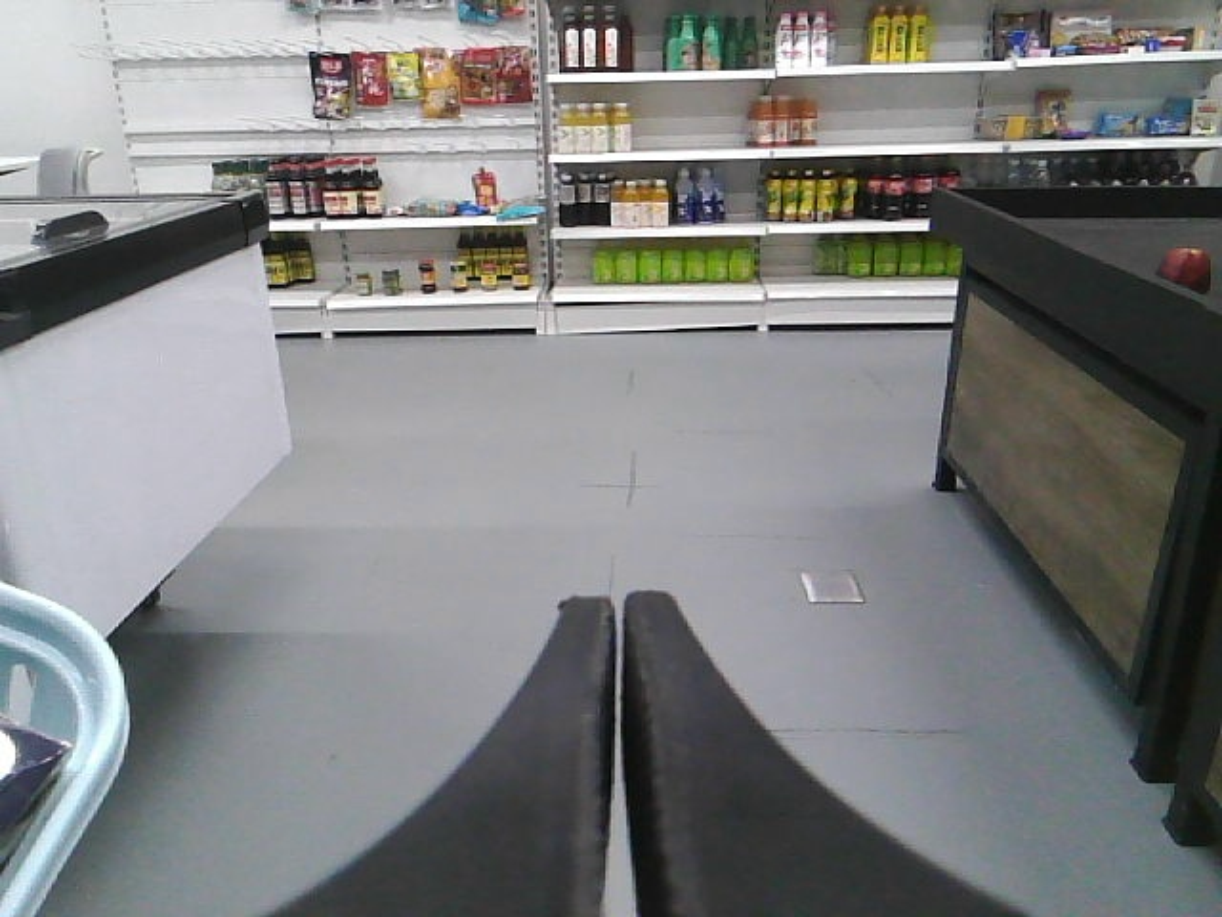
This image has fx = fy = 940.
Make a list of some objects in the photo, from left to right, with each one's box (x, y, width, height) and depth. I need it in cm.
- light blue basket: [0, 583, 128, 334]; 34.1 cm
- white checkout counter: [0, 195, 290, 439]; 140.2 cm
- green jar: [592, 246, 25, 39]; 415.3 cm
- green jar: [615, 248, 23, 37]; 412.3 cm
- green jar: [638, 248, 25, 37]; 412.4 cm
- green jar: [661, 248, 23, 37]; 412.3 cm
- white bottle: [674, 166, 21, 58]; 396.8 cm
- green jar: [684, 248, 22, 35]; 411.6 cm
- green jar: [706, 248, 23, 35]; 411.6 cm
- green jar: [727, 246, 29, 37]; 412.2 cm
- white bottle: [775, 11, 19, 60]; 375.5 cm
- white bottle: [790, 11, 21, 60]; 375.5 cm
- green jar: [846, 235, 27, 42]; 409.6 cm
- yellow bottle: [867, 6, 25, 59]; 377.3 cm
- yellow bottle: [888, 6, 21, 57]; 376.8 cm
- yellow bottle: [907, 6, 25, 57]; 375.3 cm
- black wooden counter: [934, 187, 288, 592]; 163.3 cm
- red apple: [1157, 246, 54, 48]; 142.4 cm

